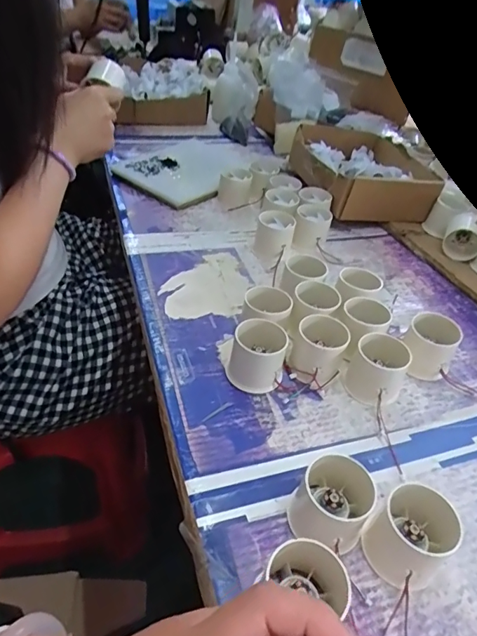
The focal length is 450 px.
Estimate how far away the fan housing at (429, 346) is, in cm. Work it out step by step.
Opposite edges: (432, 312), (432, 381)
Physical size: about 7.2 cm
Size in pixels = 381 - 312 = 69 px
Depth = focal length * physical size / size in pixels = 450 * 7.2 / 69 = 47.0 cm
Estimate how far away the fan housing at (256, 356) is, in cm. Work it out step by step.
Opposite edges: (266, 320), (248, 393)
Physical size: about 7.3 cm
Size in pixels = sqrt((266 - 248)^2 + (393 - 320)^2) = 75 px
Depth = focal length * physical size / size in pixels = 450 * 7.3 / 75 = 43.8 cm
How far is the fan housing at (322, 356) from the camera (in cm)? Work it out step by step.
Opposite edges: (334, 318), (310, 388)
Physical size: about 7.5 cm
Size in pixels = sqrt((334 - 310)^2 + (388 - 318)^2) = 74 px
Depth = focal length * physical size / size in pixels = 450 * 7.5 / 74 = 45.6 cm
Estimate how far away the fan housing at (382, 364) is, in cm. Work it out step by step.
Opposite edges: (389, 335), (364, 404)
Physical size: about 7.2 cm
Size in pixels = sqrt((389 - 364)^2 + (404 - 335)^2) = 73 px
Depth = focal length * physical size / size in pixels = 450 * 7.2 / 73 = 44.4 cm
